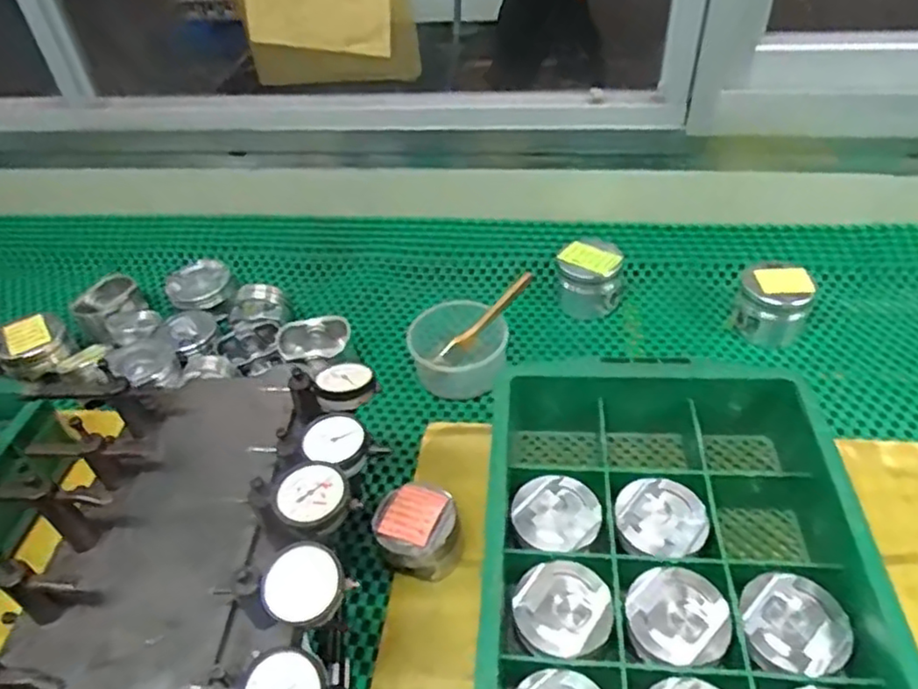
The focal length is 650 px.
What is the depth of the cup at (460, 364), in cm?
85.2
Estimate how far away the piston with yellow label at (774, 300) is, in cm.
86.7
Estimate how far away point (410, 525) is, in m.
0.625
